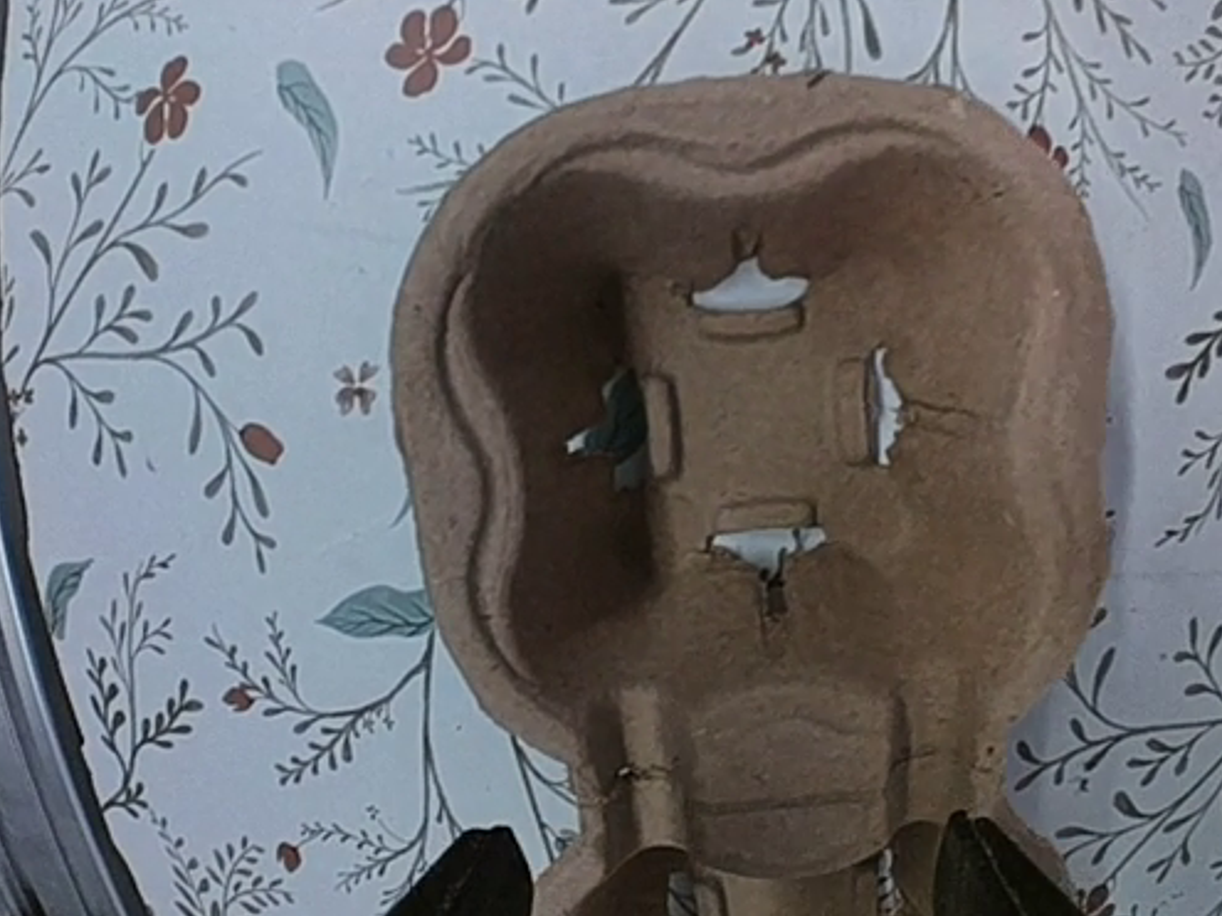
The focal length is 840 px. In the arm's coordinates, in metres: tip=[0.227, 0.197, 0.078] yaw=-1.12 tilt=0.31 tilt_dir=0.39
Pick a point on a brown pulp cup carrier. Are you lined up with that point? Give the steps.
Brown pulp cup carrier: pixel (768, 727)
Where the gripper would land: (720, 754)
Gap right in the picture: about 0.007 m
Gap up in the picture: about 0.005 m
Picture right, in the arm's axes = (cos(yaw), sin(yaw)) = (cos(-1.12), sin(-1.12)) = (0.436, -0.900)
Picture up, in the arm's axes = (-sin(yaw), cos(yaw)) = (0.900, 0.436)
Move = gap right * picture right + gap up * picture up = 0.007 * (0.436, -0.900) + 0.005 * (0.900, 0.436) = (0.008, -0.004) m
Goal = tip + move = (0.227, 0.197) + (0.008, -0.004) = (0.235, 0.193) m
Distance to move = sqrt(0.008^2 + (-0.004)^2) = 0.009 m
Lined up (within 0.02 m)? 0.009 < 0.02, so yes
